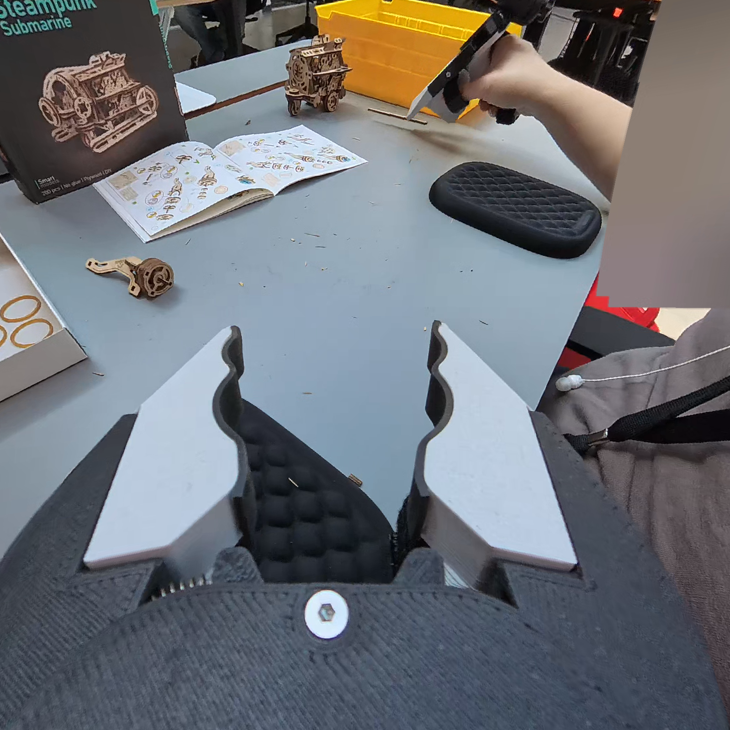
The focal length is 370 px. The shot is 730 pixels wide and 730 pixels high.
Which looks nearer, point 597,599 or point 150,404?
point 597,599

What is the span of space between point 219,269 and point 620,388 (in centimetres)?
34.6

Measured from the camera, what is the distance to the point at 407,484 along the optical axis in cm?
23.2

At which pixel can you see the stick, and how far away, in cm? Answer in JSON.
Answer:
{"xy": [395, 115], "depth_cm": 59.4}

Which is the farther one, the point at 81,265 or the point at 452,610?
the point at 81,265

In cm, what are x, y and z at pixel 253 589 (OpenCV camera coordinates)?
(-1.6, 3.2, 5.3)

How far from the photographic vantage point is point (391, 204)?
42.8cm

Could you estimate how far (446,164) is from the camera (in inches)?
19.87

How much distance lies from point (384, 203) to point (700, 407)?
34.0 centimetres

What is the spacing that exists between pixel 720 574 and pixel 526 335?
185 millimetres

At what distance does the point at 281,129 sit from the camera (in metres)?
0.52

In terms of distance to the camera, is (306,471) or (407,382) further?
(407,382)

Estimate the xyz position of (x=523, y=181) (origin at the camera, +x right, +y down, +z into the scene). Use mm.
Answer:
(187, -222, 453)

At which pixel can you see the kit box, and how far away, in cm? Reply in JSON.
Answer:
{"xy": [42, 71], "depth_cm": 30.8}

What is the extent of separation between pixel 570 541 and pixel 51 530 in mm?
90

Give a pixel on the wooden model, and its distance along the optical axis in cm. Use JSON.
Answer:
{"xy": [316, 74], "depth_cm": 51.6}

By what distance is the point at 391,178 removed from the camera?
0.47m

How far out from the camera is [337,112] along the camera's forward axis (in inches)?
23.06

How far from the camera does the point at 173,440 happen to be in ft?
0.26

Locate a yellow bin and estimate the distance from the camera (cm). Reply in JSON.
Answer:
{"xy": [398, 38], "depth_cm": 55.0}

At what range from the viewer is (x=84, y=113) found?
0.35 meters

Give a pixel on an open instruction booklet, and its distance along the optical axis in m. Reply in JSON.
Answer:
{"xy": [227, 176], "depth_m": 0.397}
